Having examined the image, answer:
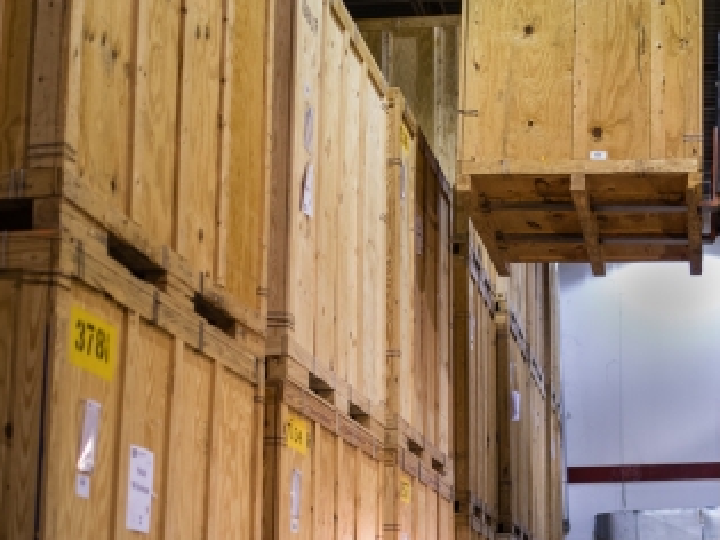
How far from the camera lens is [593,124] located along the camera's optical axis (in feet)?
27.9

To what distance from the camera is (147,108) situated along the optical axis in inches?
192

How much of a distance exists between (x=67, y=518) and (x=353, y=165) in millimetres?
4074

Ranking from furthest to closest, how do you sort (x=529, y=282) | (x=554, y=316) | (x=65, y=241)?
(x=554, y=316) → (x=529, y=282) → (x=65, y=241)

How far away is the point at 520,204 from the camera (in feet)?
30.1

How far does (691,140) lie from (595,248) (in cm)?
180

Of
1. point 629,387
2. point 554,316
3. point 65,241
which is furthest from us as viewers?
point 629,387

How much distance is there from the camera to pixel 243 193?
597cm

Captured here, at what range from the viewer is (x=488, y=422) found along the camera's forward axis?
1276 cm

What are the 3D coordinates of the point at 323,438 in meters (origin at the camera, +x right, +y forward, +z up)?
(-0.17, 6.91, -0.78)

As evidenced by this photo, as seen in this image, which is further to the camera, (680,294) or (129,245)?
(680,294)

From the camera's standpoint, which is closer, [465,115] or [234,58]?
[234,58]

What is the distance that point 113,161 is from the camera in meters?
4.61

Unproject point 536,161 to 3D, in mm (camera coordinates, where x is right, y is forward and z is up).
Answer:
(1017, 8502, 629)

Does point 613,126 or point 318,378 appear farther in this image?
point 613,126

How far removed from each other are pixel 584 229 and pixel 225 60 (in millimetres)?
4313

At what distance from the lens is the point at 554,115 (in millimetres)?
8595

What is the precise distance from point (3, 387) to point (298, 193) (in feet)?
9.09

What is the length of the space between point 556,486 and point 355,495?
12.2 metres

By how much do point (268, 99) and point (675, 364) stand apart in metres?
17.9

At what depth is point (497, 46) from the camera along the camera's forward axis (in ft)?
28.9

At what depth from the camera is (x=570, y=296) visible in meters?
23.8

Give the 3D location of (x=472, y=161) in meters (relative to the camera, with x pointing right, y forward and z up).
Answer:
(0.65, 8.59, 0.63)
